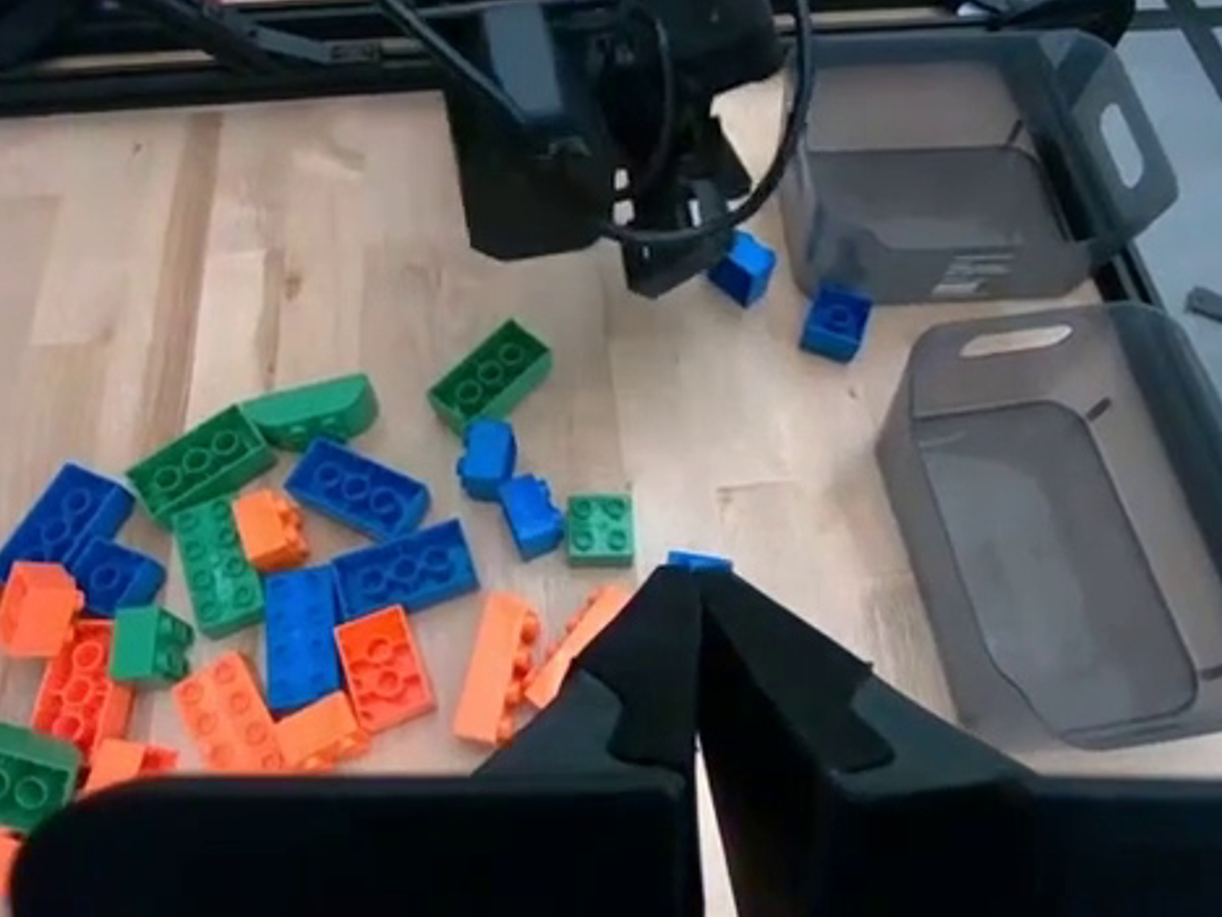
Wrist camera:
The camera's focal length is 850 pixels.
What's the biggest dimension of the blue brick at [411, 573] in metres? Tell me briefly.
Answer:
Judging from the image, the blue brick at [411, 573] is about 0.065 m long.
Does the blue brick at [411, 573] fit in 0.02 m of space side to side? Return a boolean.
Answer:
false
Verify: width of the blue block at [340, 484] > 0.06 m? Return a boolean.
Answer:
false
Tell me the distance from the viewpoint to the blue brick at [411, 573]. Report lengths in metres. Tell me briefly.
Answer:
The blue brick at [411, 573] has a depth from the camera of 0.406 m.
